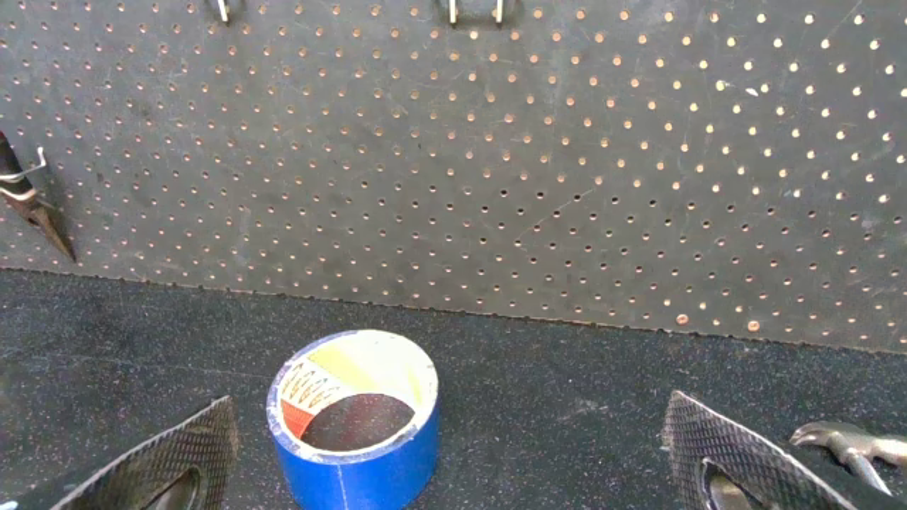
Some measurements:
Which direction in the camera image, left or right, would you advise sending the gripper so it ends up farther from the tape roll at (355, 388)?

right

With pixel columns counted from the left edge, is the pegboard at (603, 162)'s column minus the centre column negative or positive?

positive

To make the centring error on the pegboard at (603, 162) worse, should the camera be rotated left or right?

left

